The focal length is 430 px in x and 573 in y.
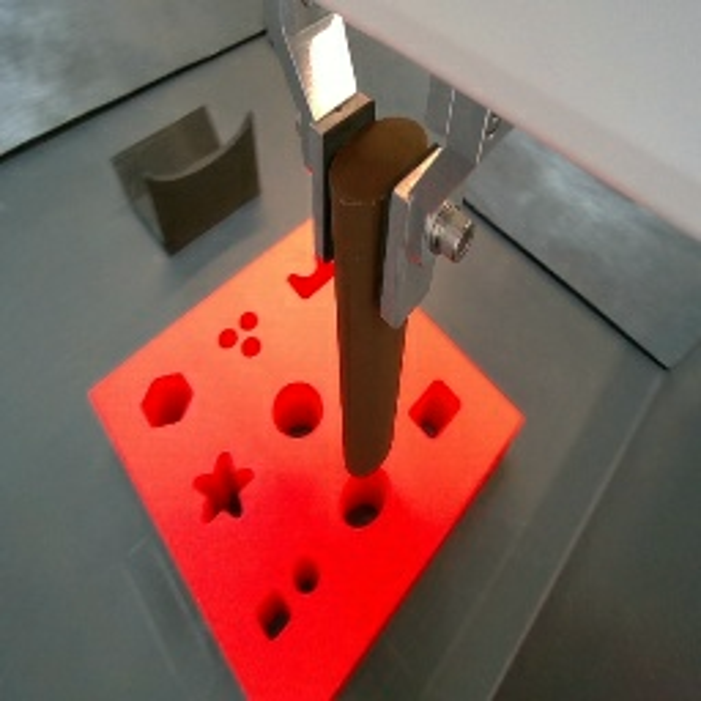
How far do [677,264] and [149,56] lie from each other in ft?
2.083

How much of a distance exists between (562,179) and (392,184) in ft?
1.273

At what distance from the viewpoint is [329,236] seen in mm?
145

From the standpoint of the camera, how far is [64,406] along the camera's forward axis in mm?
360

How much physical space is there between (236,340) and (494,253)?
284 mm

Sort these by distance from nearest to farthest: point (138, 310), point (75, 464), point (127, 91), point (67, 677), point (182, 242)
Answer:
point (67, 677), point (75, 464), point (138, 310), point (182, 242), point (127, 91)

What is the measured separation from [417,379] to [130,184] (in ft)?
1.161

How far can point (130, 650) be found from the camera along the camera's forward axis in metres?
0.281

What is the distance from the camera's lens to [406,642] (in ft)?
0.949

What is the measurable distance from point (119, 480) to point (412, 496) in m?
0.226

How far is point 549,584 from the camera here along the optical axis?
12.20 inches

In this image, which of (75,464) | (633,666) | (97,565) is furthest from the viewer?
(75,464)

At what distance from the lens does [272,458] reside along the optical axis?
0.958 ft

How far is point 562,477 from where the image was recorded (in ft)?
1.140

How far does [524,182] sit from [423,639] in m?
0.357

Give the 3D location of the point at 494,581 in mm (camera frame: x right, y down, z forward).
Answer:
(110, 124, 309)

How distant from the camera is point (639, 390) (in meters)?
0.389

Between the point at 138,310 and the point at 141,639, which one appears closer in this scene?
the point at 141,639

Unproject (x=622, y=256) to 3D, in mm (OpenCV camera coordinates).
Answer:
(271, -71, 410)

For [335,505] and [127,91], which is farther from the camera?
[127,91]

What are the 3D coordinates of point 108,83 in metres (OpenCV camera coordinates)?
(-0.301, -0.261, 0.546)

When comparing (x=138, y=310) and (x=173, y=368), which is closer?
(x=173, y=368)

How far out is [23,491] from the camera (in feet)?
1.068
